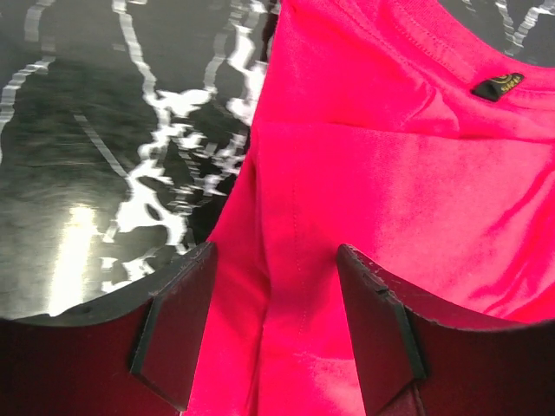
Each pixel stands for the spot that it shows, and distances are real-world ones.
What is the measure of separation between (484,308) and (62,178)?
20.8cm

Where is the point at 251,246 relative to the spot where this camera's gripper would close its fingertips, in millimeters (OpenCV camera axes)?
(-10, -4, 1)

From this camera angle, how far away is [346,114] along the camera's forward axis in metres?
0.151

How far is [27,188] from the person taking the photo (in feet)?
0.440

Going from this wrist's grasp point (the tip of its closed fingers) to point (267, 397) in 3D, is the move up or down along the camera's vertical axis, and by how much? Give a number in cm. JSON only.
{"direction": "down", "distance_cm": 6.6}

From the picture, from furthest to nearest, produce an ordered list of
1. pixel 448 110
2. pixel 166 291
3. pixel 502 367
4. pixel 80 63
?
pixel 448 110 > pixel 80 63 > pixel 166 291 > pixel 502 367

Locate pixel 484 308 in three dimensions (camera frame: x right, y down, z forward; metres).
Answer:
(0.106, 0.050, 0.173)

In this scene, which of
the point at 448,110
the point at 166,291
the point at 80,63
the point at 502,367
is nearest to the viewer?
the point at 502,367

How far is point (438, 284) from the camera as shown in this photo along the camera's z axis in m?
0.166

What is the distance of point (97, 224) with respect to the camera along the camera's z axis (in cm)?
14.1

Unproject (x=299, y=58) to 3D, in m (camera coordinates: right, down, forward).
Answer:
(0.009, -0.066, 0.146)

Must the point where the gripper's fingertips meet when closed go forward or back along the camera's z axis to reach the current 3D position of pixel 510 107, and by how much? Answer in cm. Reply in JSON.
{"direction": "forward", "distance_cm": 1.9}

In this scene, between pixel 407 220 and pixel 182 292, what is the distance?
107 mm

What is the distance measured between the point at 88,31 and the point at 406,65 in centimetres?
13.5

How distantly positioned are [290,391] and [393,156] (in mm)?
118

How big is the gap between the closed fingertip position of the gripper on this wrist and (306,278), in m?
0.018

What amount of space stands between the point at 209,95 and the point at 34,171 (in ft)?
0.252

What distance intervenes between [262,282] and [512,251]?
13.2 cm

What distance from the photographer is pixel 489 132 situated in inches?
6.52

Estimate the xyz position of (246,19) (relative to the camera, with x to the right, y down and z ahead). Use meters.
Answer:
(-0.014, -0.083, 0.145)

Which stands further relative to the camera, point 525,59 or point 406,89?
point 525,59

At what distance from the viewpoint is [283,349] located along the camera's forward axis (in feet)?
0.502

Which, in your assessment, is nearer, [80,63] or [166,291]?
[166,291]

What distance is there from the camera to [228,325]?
6.00 inches

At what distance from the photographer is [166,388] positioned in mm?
92

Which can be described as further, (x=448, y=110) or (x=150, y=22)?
(x=448, y=110)

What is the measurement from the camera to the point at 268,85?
0.145 meters
